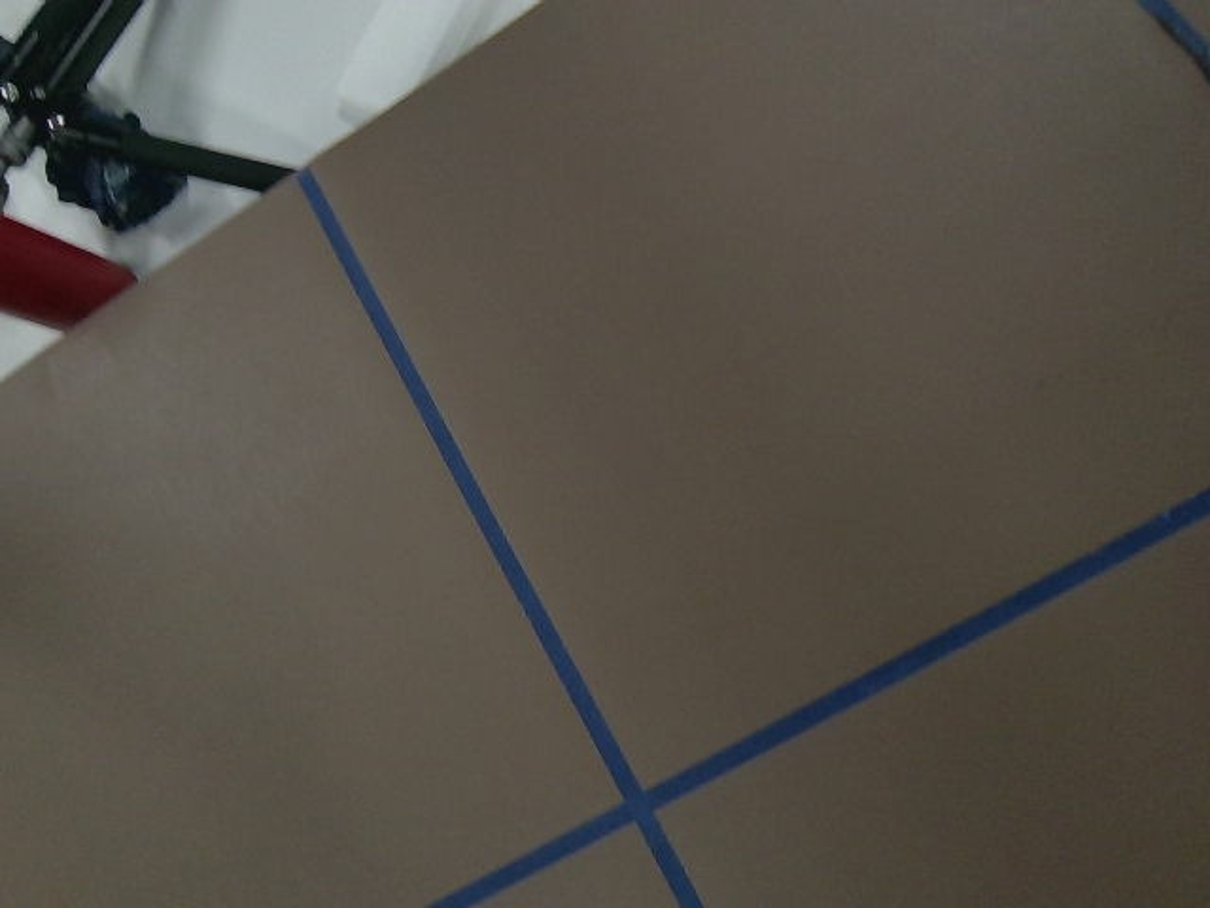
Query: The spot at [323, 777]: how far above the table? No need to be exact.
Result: 0 centimeters
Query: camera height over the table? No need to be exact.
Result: 42 centimeters
